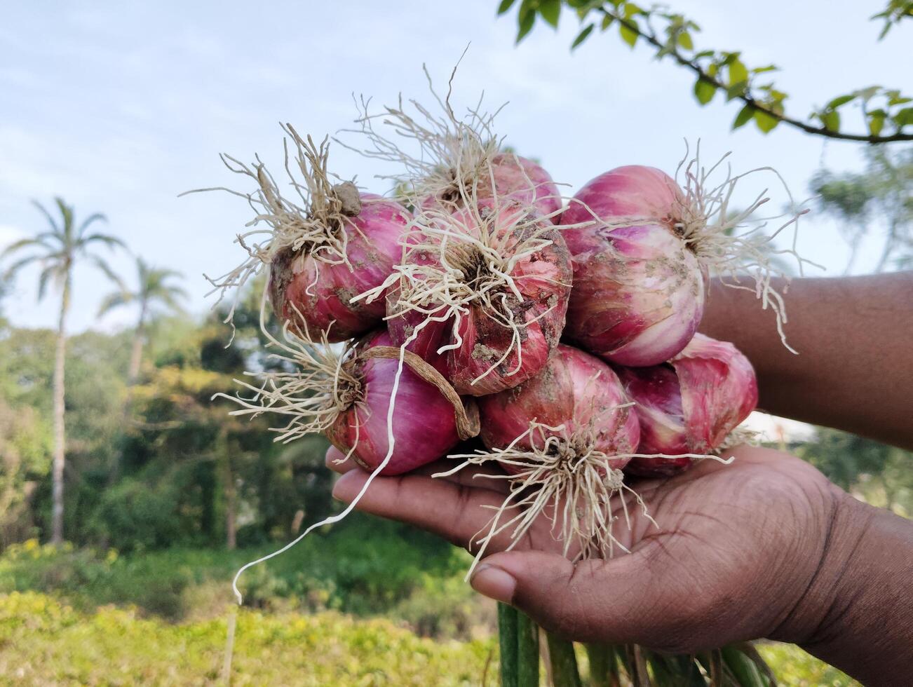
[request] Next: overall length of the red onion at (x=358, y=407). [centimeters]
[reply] Around 8.6 centimetres
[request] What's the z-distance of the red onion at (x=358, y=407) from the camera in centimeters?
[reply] Around 29.0 centimetres
